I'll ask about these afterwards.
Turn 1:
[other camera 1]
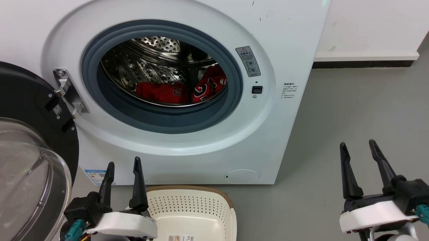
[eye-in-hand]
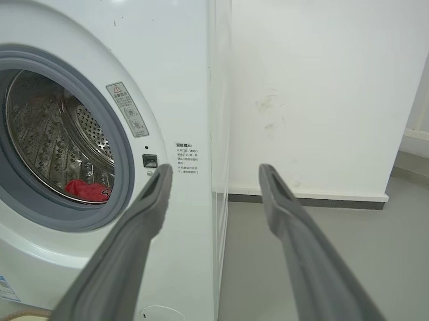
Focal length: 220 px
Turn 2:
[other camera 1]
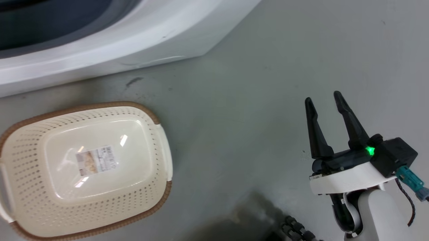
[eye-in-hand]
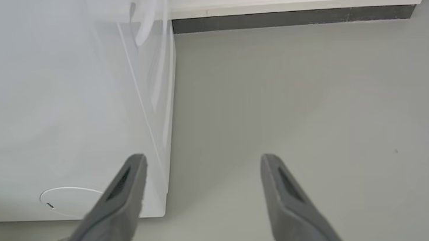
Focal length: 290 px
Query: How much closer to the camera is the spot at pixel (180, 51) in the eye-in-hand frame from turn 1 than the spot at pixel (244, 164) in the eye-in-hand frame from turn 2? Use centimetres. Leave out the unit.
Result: 30.0
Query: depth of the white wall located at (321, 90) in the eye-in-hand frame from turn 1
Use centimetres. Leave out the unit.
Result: 81.1
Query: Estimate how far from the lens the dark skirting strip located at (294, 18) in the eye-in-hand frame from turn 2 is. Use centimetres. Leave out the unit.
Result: 86.1
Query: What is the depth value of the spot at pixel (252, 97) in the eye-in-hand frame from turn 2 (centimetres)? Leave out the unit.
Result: 68.1
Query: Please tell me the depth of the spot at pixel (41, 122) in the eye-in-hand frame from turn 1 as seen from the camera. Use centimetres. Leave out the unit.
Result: 64.2
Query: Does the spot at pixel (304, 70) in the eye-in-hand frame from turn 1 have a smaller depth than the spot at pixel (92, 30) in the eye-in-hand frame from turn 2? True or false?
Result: false
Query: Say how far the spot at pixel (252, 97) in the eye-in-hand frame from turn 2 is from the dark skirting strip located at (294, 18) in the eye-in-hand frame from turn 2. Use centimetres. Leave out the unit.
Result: 32.8
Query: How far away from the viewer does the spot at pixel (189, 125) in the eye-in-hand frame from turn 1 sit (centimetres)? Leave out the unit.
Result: 29.2
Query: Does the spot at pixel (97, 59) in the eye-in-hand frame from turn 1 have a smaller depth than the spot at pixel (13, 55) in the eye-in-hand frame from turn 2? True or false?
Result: false
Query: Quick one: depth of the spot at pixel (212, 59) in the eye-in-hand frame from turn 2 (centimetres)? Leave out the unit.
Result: 79.0
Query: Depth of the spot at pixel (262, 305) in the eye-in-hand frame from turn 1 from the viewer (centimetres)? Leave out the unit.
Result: 60.9
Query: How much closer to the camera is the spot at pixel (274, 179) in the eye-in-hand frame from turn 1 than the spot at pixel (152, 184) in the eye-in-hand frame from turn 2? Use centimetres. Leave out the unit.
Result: 28.3
